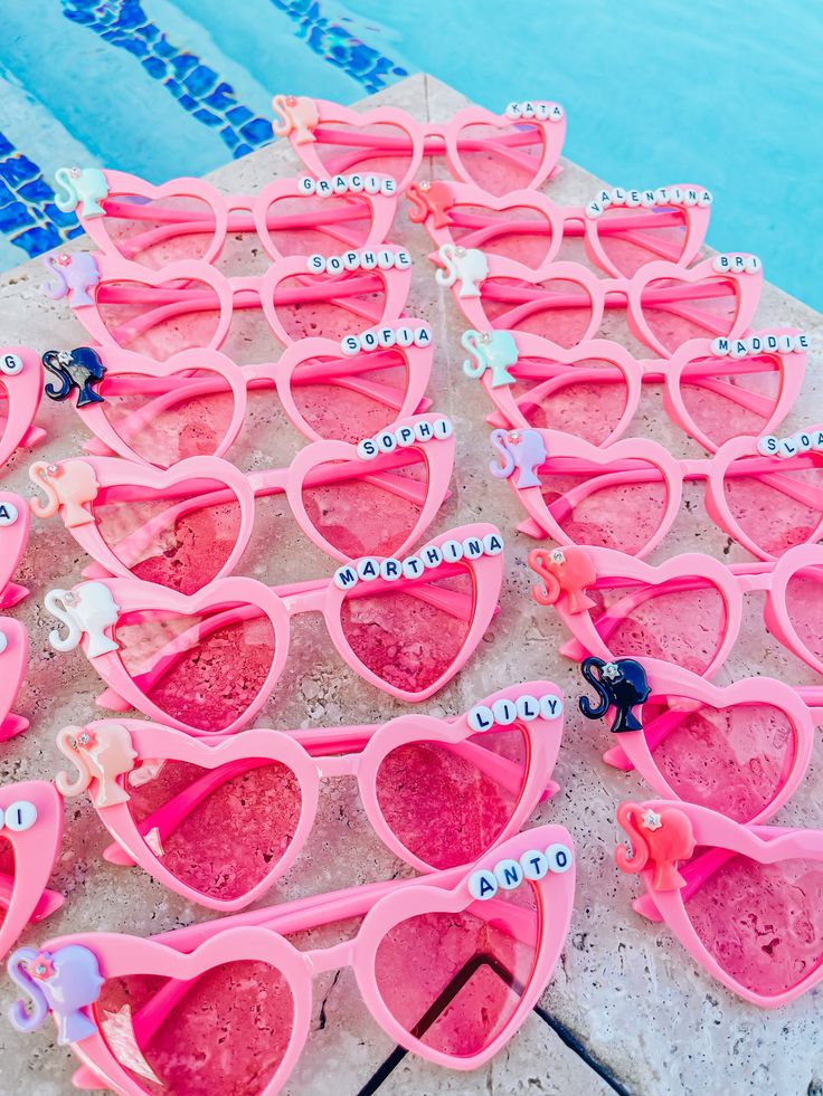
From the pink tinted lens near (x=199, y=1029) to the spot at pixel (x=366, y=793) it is 7.5 centimeters.
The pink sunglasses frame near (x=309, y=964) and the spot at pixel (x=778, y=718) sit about 16.0 centimeters from each other.
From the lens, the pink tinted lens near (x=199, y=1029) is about 30.8 centimeters away.
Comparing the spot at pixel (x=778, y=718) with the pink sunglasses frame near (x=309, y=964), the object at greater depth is the spot at pixel (x=778, y=718).
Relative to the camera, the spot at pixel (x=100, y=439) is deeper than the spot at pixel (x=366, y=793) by 6.6 centimeters.
